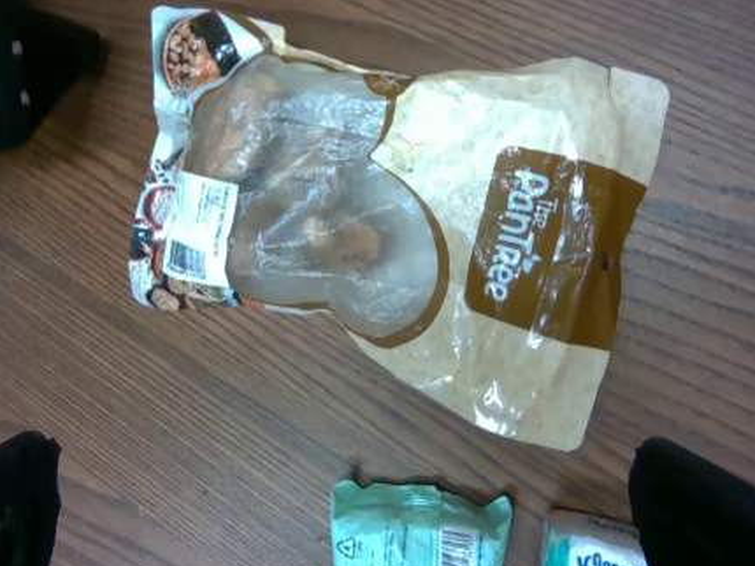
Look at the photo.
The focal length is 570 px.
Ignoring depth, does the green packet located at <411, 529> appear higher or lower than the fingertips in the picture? lower
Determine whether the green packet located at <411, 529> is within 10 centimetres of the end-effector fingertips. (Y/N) N
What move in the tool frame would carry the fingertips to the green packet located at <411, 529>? right by 2.3 centimetres; down by 14.0 centimetres; forward by 10.3 centimetres
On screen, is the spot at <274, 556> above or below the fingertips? below
